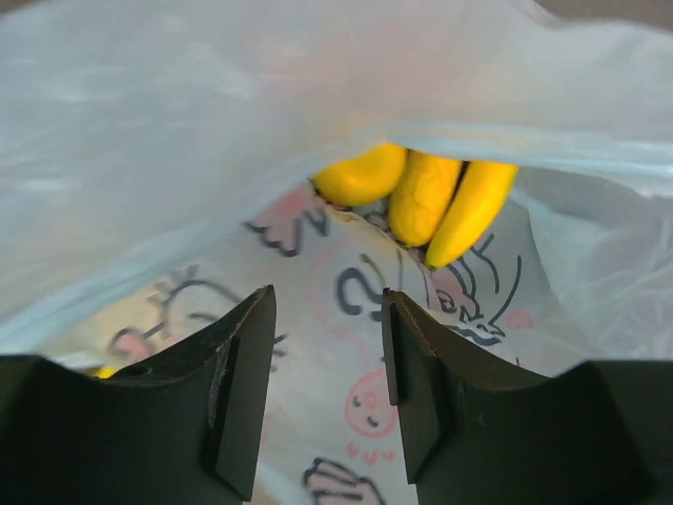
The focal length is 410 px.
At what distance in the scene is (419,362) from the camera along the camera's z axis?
0.096 meters

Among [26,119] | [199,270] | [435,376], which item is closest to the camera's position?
[435,376]

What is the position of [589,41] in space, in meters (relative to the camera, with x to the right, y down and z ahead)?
(0.087, -0.073, 0.141)

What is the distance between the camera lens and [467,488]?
2.70 inches

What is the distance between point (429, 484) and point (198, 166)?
11.3 cm

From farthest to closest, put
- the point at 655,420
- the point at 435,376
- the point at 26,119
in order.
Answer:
the point at 26,119 > the point at 435,376 > the point at 655,420

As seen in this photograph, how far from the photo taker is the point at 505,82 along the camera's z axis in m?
0.140

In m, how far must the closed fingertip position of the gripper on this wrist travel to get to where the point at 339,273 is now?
0.052

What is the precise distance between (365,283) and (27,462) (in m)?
0.175

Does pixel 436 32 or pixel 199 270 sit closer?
pixel 436 32

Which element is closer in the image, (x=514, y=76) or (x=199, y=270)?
(x=514, y=76)

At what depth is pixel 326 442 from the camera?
0.190 metres

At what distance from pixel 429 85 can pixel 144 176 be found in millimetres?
101

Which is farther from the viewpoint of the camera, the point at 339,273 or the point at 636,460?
the point at 339,273

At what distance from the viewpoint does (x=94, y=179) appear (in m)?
0.136

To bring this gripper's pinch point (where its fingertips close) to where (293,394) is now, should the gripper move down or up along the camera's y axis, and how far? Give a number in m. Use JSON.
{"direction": "down", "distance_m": 0.047}

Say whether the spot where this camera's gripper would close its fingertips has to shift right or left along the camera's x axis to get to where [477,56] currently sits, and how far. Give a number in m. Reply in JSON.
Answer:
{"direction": "right", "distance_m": 0.052}

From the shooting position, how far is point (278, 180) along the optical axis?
0.138 metres

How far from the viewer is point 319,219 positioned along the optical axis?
0.202m

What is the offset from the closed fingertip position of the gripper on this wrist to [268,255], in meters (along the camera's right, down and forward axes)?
(-0.029, -0.017, 0.038)

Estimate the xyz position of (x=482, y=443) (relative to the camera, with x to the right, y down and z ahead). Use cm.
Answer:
(2.0, 2.7, 5.7)

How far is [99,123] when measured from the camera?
13.8cm

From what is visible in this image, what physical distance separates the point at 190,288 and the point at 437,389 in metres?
0.130

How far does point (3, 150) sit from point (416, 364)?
0.466 ft

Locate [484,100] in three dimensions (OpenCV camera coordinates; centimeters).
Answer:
(5.0, -5.1, 13.9)

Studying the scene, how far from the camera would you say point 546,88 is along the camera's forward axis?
14.0 cm

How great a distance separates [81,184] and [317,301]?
0.106m
